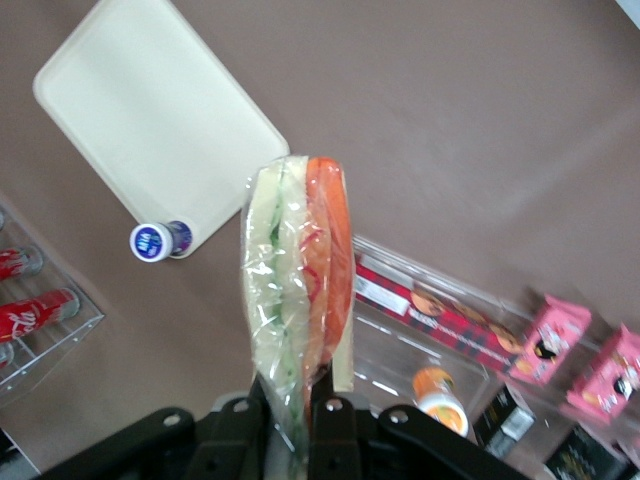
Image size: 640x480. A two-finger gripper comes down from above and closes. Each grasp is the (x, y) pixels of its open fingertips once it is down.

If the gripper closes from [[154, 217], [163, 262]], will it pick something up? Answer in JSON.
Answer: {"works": true}

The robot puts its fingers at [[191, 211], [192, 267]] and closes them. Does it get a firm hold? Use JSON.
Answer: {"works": false, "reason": "misses"}

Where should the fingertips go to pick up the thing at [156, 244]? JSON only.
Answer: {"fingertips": [[154, 215], [166, 264]]}

